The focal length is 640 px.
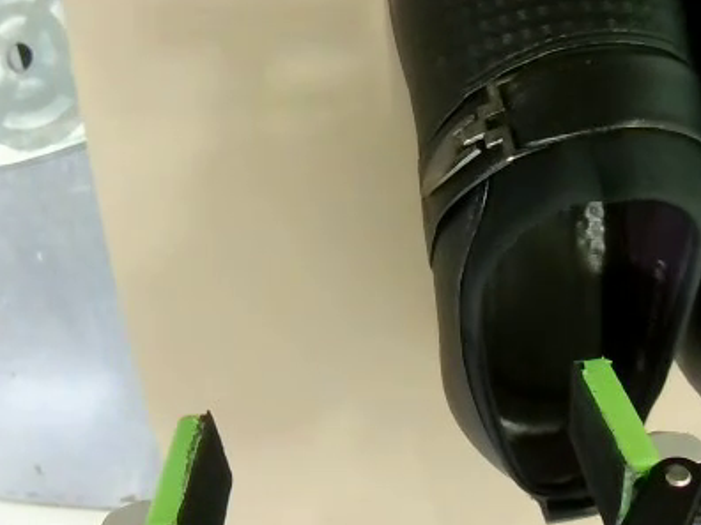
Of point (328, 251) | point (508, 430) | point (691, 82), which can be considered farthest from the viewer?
point (328, 251)

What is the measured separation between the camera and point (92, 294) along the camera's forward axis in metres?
1.235

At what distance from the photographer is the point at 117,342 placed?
127.8 cm

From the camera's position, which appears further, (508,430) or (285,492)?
(285,492)

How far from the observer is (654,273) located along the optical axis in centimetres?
18.1

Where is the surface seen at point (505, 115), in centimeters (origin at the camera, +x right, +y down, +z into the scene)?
(4.0, -3.7, 15.8)

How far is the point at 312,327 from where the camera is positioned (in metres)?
0.264

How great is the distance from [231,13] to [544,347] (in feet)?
0.524

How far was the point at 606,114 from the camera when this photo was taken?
0.475 feet

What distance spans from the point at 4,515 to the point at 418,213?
5.667ft

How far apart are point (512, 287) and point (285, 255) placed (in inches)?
3.73

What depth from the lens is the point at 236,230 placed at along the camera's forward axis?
0.248 meters

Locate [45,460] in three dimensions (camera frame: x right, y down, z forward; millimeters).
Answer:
(-762, 503, 1430)

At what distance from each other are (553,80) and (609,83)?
14mm

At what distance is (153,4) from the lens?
0.701ft

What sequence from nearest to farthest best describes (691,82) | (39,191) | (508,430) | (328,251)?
(691,82) < (508,430) < (328,251) < (39,191)

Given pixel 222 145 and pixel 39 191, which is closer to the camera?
pixel 222 145

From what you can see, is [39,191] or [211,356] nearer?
[211,356]

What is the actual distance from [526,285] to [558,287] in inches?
0.50

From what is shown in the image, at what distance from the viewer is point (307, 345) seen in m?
0.267

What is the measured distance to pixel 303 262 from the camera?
0.830 feet

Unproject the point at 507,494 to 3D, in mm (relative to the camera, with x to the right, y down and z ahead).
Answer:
(79, 115, 300)

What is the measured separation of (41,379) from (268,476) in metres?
1.239
